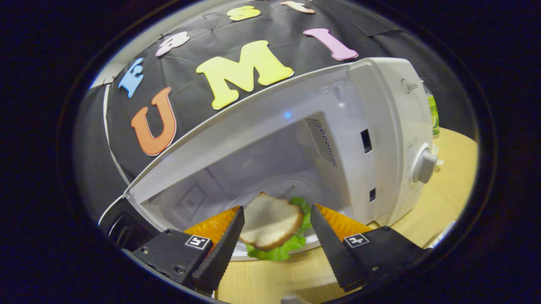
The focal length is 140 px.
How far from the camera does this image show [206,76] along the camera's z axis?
0.421m

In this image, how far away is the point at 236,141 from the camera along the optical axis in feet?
0.317

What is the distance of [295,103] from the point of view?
0.087 meters

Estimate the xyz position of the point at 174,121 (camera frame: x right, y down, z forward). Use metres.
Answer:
(-0.408, -0.160, 0.444)

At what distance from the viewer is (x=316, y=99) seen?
0.086 metres

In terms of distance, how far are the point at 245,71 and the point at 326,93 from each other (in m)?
0.505

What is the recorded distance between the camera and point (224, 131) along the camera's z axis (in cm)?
9.3

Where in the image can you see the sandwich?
(272,221)

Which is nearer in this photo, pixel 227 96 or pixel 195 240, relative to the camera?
pixel 195 240

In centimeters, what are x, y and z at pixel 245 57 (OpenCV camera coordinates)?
(-11.4, -47.3, 42.2)

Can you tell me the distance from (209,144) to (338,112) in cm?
10.3

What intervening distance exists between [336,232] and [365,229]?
27mm

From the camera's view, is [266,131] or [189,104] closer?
[266,131]

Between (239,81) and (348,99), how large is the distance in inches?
19.30

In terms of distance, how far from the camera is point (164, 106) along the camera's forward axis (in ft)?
1.384

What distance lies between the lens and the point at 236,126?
0.301ft

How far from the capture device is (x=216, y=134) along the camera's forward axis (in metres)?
0.093

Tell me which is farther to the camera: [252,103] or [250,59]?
[250,59]
